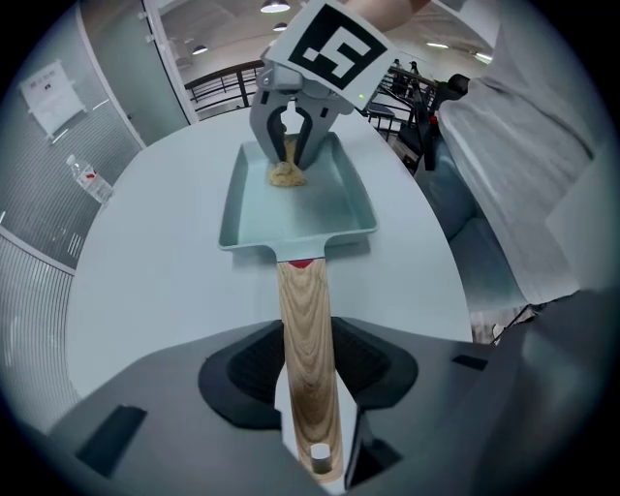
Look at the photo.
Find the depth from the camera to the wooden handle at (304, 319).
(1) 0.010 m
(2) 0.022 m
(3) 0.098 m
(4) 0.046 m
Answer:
3
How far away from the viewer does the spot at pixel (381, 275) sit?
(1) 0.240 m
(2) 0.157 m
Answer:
2
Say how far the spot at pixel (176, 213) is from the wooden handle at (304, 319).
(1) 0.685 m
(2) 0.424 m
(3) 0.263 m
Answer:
3
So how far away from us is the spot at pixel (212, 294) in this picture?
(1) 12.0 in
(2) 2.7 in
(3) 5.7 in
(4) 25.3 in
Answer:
3
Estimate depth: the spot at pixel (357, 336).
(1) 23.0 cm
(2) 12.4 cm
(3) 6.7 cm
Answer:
3
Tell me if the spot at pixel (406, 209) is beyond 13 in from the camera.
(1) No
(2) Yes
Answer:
1
